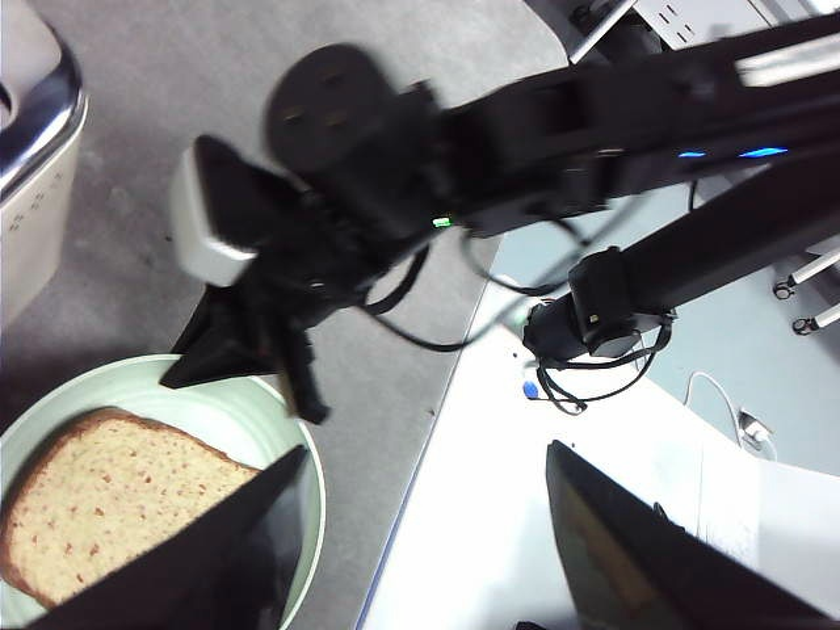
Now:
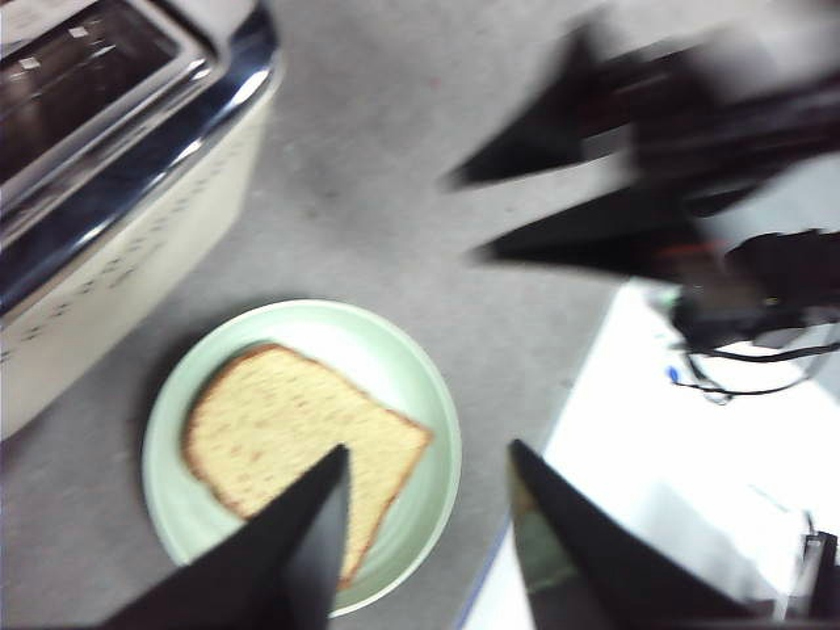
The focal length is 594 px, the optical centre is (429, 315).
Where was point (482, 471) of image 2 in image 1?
[353, 514]
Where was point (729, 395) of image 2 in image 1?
[581, 403]
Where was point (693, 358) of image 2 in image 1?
[545, 373]
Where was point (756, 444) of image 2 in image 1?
[607, 447]
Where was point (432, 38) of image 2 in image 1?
[270, 73]
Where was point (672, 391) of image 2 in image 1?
[530, 407]
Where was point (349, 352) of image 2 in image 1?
[200, 407]
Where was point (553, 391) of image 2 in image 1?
[419, 422]
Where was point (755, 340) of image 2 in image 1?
[596, 350]
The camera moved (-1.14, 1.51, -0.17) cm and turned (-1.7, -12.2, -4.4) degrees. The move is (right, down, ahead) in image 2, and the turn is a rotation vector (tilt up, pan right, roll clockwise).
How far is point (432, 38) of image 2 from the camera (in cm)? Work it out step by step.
Match in image 1: (270, 73)
Lens distortion: small
Without the rotation = (270, 73) rotated by (1.7, 12.2, 4.4) degrees = (418, 53)
Shift in y = 53 − 38 = 15 px
Pixels from centre = 53 − 315 = -262 px
Depth = (focal length × move down − pixels from centre × move ahead) / shift = (594 × 1.51 − (-262) × (-0.17)) / 15 = (896.94 − 44.54) / 15 = 852.4 / 15 = 56.8 cm
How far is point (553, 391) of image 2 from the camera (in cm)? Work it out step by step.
Match in image 1: (419, 422)
Lens distortion: small
Without the rotation = (419, 422) rotated by (1.7, 12.2, 4.4) degrees = (539, 409)
Shift in y = 409 − 391 = 18 px
Pixels from centre = 409 − 315 = 94 px
Depth = (focal length × move down − pixels from centre × move ahead) / shift = (594 × 1.51 − 94 × (-0.17)) / 18 = (896.94 − (-15.98)) / 18 = 912.92 / 18 = 50.7 cm
